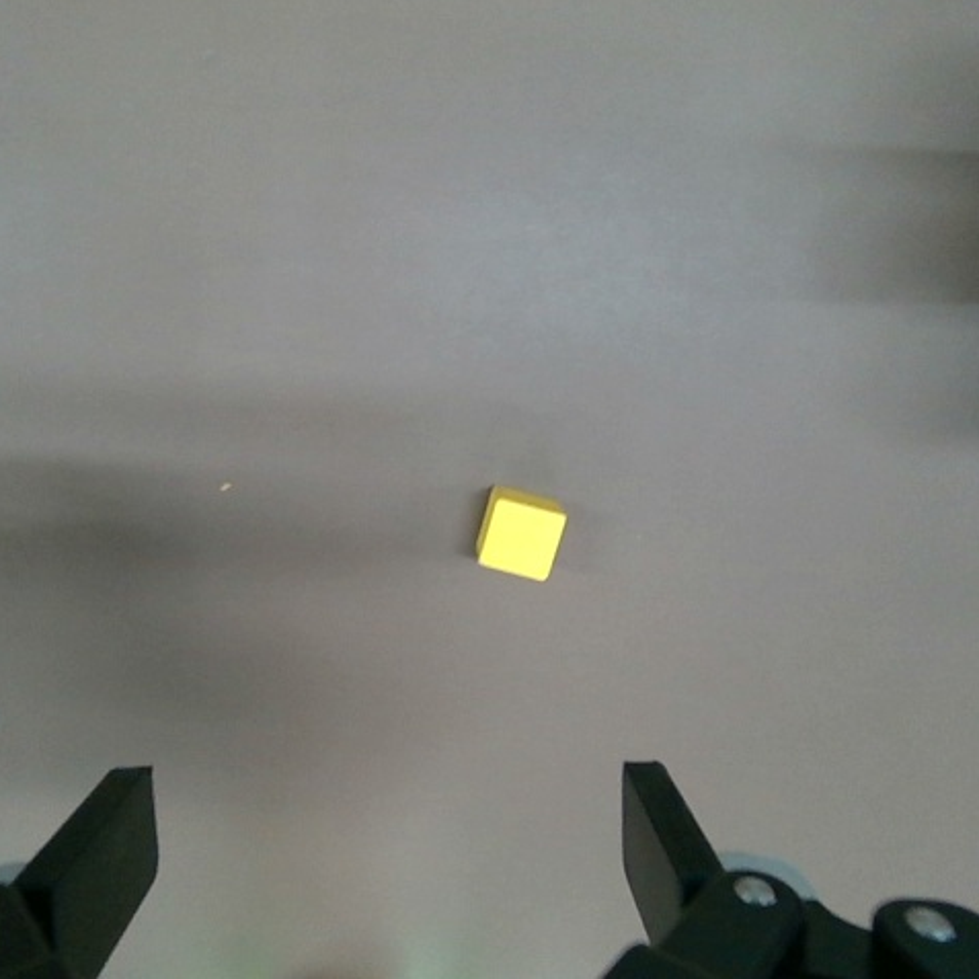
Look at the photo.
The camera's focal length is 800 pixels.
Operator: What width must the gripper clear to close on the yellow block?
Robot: 55 millimeters.
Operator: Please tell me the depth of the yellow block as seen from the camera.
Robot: 549 millimeters.
